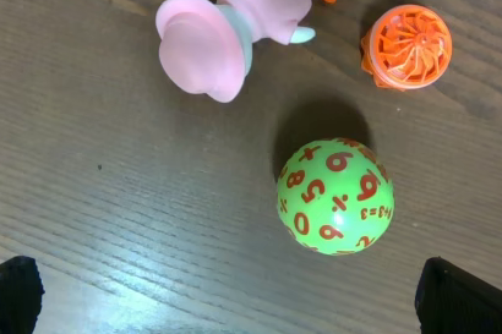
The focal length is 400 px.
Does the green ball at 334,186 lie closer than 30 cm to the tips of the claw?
yes
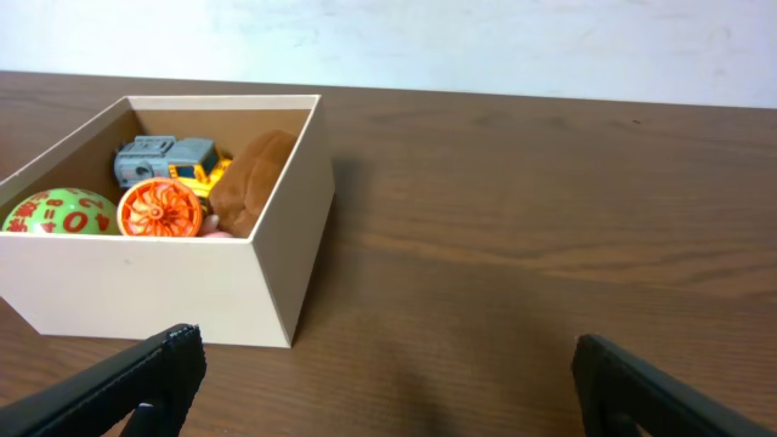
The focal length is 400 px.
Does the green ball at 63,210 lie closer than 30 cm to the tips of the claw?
yes
